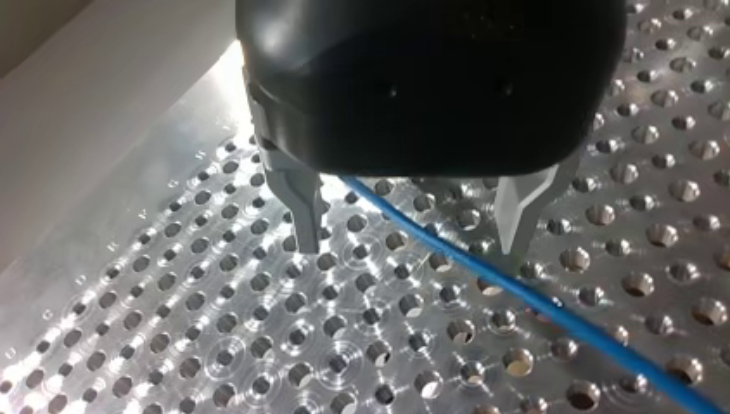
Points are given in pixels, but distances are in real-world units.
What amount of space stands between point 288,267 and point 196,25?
1.804 meters

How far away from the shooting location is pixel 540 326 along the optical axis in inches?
6.53

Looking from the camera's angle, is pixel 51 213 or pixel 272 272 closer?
pixel 272 272

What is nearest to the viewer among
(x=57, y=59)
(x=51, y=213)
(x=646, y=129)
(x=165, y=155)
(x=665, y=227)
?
(x=665, y=227)

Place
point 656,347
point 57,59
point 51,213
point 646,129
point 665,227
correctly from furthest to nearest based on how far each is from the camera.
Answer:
point 57,59 > point 51,213 > point 646,129 > point 665,227 > point 656,347

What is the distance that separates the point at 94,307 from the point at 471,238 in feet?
0.534

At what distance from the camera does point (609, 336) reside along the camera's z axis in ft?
0.518

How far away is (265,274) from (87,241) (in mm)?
103

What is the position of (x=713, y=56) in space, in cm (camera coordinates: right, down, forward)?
(13.8, -6.0, 20.9)

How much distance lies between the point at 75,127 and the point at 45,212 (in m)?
0.342

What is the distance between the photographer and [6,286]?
25.3cm

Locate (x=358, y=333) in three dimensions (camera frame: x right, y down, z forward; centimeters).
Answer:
(-0.2, 4.4, 18.3)

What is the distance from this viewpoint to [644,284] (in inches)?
6.53

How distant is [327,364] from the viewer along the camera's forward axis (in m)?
0.179

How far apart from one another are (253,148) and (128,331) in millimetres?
101

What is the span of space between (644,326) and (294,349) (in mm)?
114

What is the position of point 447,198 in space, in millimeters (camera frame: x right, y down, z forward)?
(32, -3, 207)

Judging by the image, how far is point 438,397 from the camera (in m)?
0.162

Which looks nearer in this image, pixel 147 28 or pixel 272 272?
pixel 272 272

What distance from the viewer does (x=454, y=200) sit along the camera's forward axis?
206 millimetres

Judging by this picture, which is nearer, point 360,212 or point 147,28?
point 360,212

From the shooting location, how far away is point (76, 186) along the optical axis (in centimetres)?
145.6

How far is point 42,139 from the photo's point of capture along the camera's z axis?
65.63 inches
